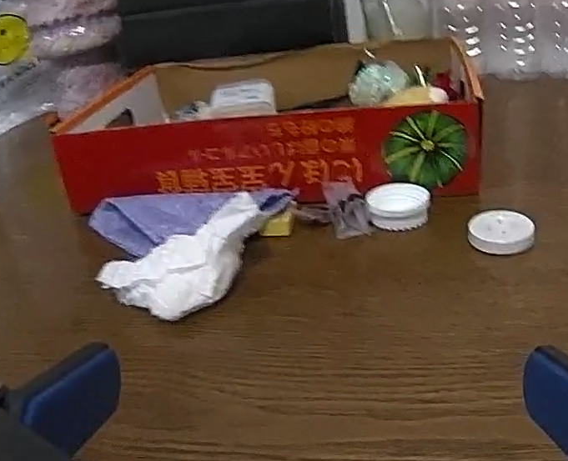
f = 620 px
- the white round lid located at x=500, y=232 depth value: 35.4cm
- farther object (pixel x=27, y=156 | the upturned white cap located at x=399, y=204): pixel x=27, y=156
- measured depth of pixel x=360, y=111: 40.4cm
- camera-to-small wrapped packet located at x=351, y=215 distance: 39.8cm
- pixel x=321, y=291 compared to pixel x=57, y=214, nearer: pixel x=321, y=291
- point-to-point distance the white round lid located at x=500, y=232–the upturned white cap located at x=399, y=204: 6.9cm
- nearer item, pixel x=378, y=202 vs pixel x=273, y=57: pixel x=378, y=202
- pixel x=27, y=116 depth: 84.5cm
